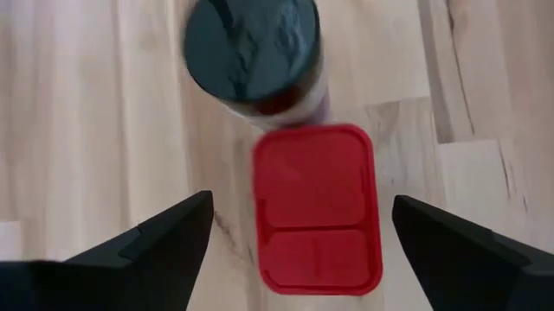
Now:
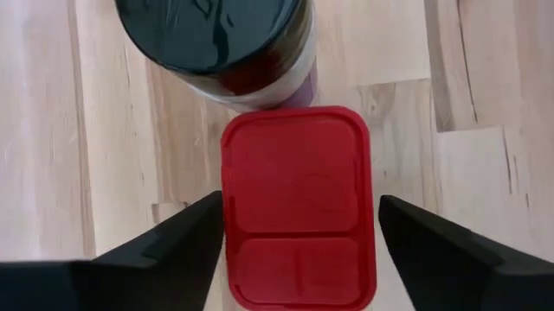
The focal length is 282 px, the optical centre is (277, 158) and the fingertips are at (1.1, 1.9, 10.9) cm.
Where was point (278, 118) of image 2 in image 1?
[297, 135]
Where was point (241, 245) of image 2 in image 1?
[270, 238]
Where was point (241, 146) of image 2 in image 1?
[268, 157]
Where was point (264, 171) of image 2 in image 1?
[288, 175]
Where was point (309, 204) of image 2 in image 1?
[324, 201]
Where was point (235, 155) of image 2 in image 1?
[263, 164]
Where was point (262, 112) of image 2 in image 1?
[285, 130]
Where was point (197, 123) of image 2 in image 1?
[224, 140]
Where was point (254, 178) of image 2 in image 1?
[280, 181]
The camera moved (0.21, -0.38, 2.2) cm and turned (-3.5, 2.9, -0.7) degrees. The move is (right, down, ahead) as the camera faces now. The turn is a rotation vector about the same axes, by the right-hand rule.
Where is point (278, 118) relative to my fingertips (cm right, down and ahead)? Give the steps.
Match in image 1: (297, 135)
Lens distortion: small
Corrected for the turn = (297, 135) rotated by (3.5, -2.9, 0.7) degrees = (283, 118)
Disparity in x = 283 - 278 = 5 px, too small to triangulate
Estimated depth ~ 9.0 cm
Right of the camera = (x - centre x) * depth / focal length = (278 - 277) * 9.0 / 282 = 0.0 cm
Down from the camera = (y - centre y) * depth / focal length = (118 - 158) * 9.0 / 282 = -1.3 cm
From the fingertips = (right, down, depth) - fingertips = (0.0, -1.3, 9.0) - (1.1, 1.9, 10.9) = (-1.1, -3.2, -1.9) cm
Would the fingertips close on that exact spot? no
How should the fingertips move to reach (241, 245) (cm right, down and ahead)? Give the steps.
Match in image 1: (270, 238)
Lens distortion: small
Corrected for the turn = (270, 238) rotated by (3.5, -2.9, 0.7) degrees = (255, 220)
Disparity in y = 220 - 245 = -25 px
Pixels from centre = 220 - 158 = 62 px
Depth = (focal length * move down - pixels from centre * move ahead) / disparity = (282 * (-0.38) - 62 * 2.2) / (-25) = (-107.16 - 136.4) / (-25) = -243.56 / (-25) = 9.7 cm
Right of the camera = (x - centre x) * depth / focal length = (241 - 277) * 9.7 / 282 = -1.2 cm
Down from the camera = (y - centre y) * depth / focal length = (245 - 158) * 9.7 / 282 = 3.0 cm
From the fingertips = (right, down, depth) - fingertips = (-1.2, 3.0, 9.7) - (1.1, 1.9, 10.9) = (-2.3, 1.1, -1.2) cm
Would the fingertips close on that exact spot? maybe
